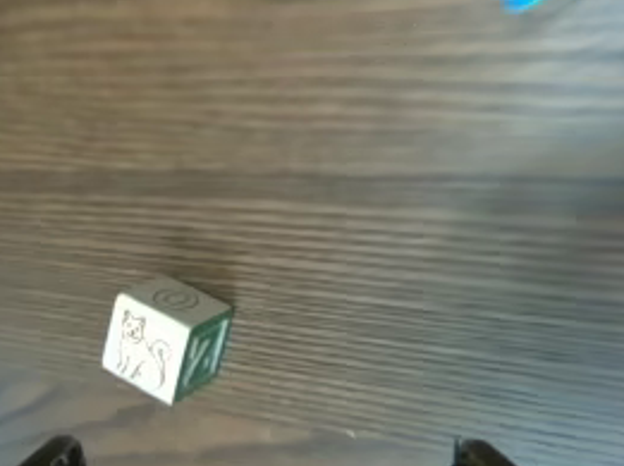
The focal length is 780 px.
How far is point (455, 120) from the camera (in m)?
0.23
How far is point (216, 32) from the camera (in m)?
0.27
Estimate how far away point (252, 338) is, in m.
0.28
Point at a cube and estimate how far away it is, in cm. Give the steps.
Pixel: (166, 340)
Endpoints: (112, 315), (219, 363)
Span in pixels = √((219 − 112)² + (363 − 315)²) = 117 px
Physical span ≈ 4.2 cm
Depth = focal length × physical span ÷ span in pixels = 780 × 4.2 ÷ 117 = 28.0 cm
